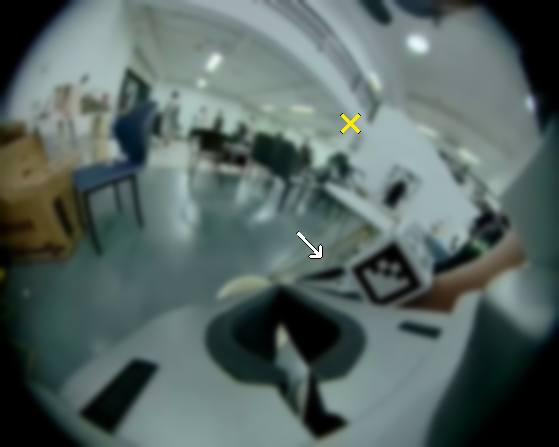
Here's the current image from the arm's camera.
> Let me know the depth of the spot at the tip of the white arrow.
4 feet.
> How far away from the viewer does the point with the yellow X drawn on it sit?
11 feet.
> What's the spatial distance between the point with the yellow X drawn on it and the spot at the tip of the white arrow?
14 feet.
